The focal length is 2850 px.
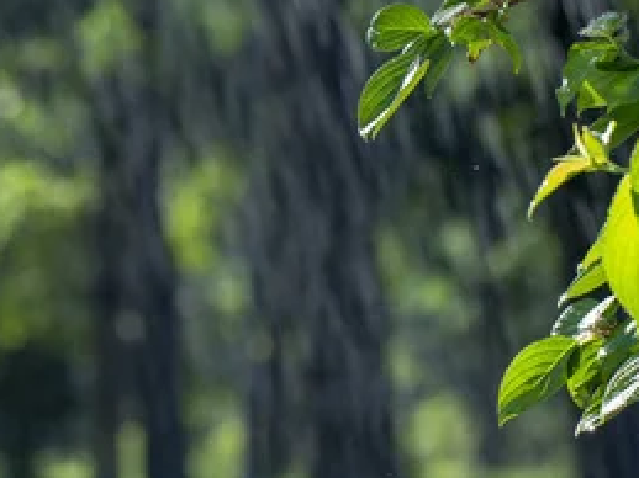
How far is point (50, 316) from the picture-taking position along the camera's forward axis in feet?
157

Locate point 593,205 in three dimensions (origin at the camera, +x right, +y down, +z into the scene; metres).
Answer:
(1.23, -0.15, 12.86)

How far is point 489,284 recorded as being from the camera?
23380 mm

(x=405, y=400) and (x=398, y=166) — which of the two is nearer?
(x=398, y=166)

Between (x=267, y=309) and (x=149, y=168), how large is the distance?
7.63 feet

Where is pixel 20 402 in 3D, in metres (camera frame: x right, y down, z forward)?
(-4.15, 2.28, 39.51)

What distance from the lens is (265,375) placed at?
43647 millimetres

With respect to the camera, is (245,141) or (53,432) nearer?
(245,141)

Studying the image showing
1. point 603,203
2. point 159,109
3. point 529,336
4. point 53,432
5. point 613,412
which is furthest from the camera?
point 53,432

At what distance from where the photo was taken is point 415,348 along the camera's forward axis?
68.0 m

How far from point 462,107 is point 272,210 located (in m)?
6.57

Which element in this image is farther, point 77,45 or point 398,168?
point 77,45

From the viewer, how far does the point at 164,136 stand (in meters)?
25.7

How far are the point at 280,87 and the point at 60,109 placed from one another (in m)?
11.0

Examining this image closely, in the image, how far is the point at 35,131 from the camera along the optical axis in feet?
113

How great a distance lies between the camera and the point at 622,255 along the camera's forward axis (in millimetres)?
2968

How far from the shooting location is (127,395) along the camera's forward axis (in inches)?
2018

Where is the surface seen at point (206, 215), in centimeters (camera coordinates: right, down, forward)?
(-165, -34, 4143)

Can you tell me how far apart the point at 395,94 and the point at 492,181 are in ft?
42.2

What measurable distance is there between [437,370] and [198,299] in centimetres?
628

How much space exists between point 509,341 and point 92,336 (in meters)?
16.3

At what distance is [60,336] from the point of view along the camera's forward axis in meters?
48.0

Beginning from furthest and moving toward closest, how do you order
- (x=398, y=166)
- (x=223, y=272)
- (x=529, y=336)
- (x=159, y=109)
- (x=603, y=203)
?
(x=223, y=272)
(x=529, y=336)
(x=159, y=109)
(x=398, y=166)
(x=603, y=203)
